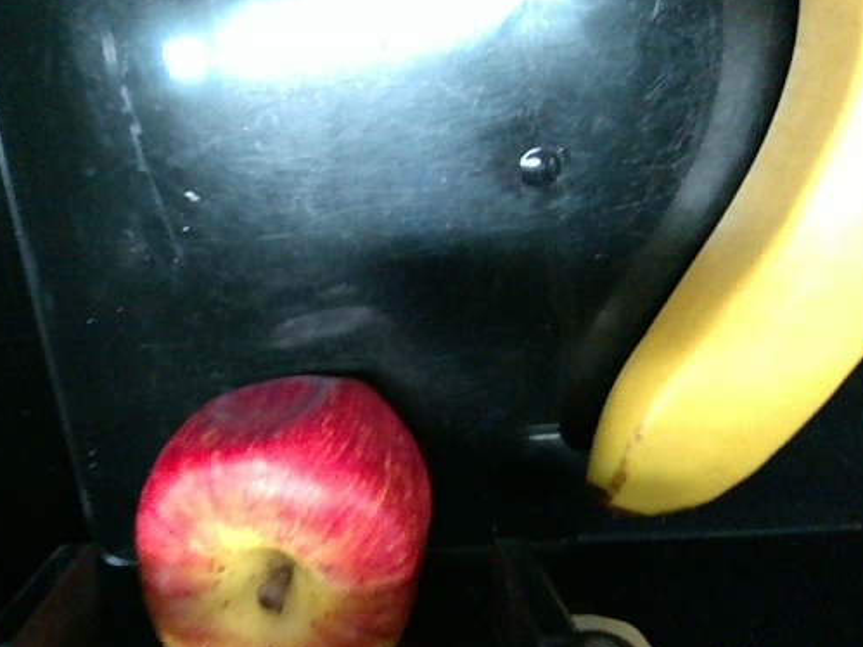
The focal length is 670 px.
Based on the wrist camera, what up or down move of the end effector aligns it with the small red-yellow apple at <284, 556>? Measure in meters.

up by 0.011 m

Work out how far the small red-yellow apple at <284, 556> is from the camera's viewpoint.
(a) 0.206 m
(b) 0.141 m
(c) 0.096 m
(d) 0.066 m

(b)

